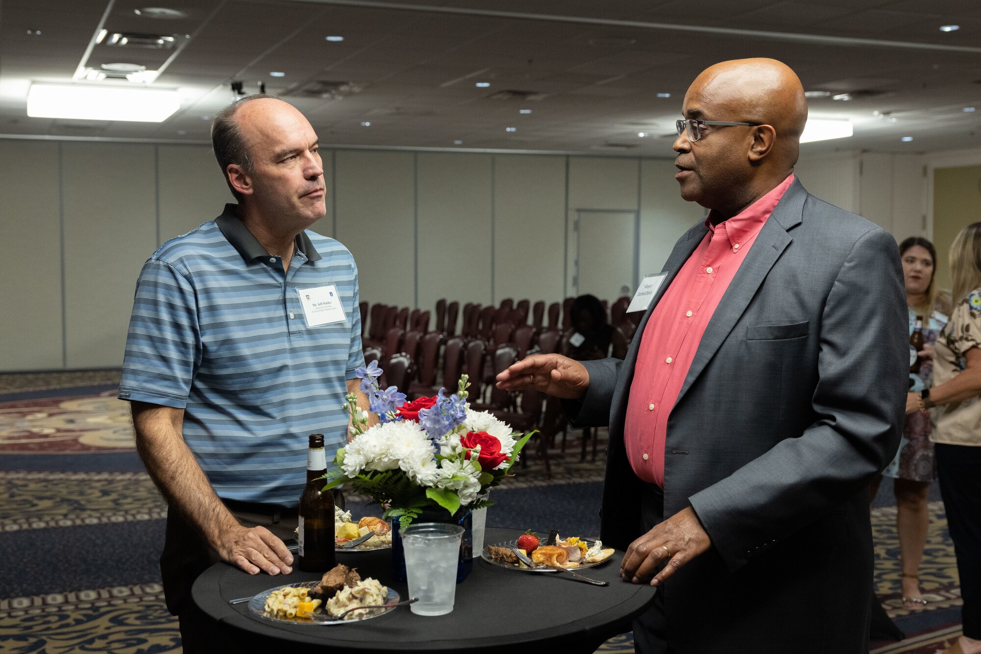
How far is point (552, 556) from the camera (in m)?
1.85
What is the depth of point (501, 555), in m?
1.88
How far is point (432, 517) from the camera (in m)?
1.75
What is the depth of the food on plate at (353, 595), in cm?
159.0
